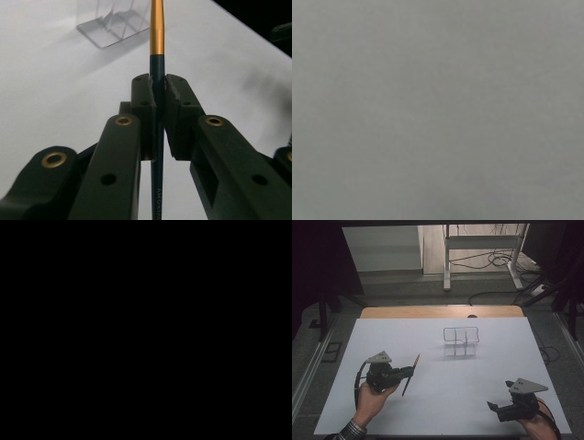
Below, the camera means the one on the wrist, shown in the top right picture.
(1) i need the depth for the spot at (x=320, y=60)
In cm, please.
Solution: 19.3
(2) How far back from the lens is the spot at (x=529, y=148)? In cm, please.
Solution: 17.8
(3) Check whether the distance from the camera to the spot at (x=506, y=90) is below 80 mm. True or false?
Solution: False
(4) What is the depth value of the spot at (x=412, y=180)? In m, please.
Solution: 0.170
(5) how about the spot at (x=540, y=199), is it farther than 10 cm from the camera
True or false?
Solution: True
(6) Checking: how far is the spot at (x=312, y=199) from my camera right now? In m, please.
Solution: 0.165
